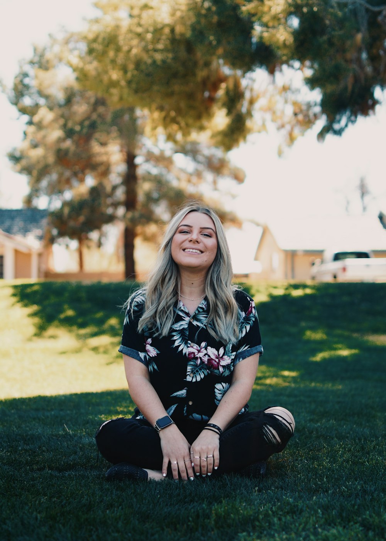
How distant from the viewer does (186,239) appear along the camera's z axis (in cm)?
333

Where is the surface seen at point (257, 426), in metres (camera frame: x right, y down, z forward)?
(0.36, 0.87, 2.95)

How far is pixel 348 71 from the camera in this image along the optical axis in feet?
30.1

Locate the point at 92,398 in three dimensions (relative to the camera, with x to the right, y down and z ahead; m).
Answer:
(-1.23, 1.56, 6.47)

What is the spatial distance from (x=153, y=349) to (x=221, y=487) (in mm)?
872

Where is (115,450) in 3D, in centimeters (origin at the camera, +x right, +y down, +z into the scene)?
(-44, 102, 300)

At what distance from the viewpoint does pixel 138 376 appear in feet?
10.3

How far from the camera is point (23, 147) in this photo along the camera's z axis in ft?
79.5

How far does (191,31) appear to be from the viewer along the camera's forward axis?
33.6ft

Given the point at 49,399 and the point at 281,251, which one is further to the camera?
the point at 281,251

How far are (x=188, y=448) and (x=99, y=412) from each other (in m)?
2.70

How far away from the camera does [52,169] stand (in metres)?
21.6

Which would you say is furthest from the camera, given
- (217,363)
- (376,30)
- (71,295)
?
(71,295)

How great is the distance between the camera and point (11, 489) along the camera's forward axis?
2.79 metres

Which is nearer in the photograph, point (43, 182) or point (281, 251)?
point (43, 182)

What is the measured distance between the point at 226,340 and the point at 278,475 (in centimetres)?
85

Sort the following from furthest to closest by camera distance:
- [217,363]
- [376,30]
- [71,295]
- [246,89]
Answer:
[71,295]
[246,89]
[376,30]
[217,363]

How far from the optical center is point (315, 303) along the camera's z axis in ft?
50.2

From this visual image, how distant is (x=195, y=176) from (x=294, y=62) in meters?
12.3

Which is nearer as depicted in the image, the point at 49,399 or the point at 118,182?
the point at 49,399

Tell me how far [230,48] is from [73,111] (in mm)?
12776

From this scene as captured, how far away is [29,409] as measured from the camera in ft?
18.6

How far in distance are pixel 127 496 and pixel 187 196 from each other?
20003 mm
